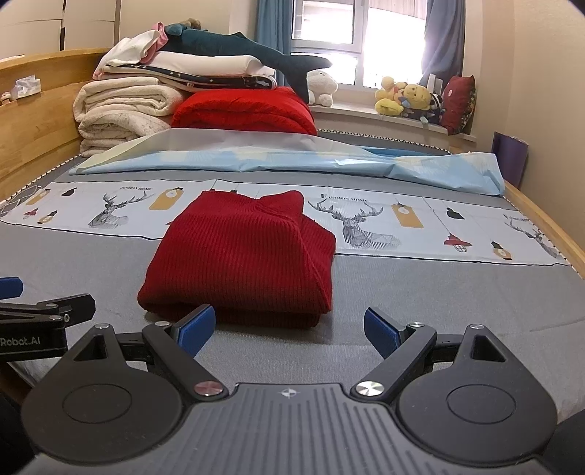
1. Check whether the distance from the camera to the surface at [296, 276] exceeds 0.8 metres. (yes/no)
No.
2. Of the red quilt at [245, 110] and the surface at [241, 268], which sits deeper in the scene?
red quilt at [245, 110]
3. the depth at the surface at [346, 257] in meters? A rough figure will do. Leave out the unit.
0.50
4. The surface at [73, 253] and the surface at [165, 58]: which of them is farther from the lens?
surface at [165, 58]
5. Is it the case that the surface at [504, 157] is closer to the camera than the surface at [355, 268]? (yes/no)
No.
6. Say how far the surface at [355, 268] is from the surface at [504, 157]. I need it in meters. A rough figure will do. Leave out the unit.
1.32
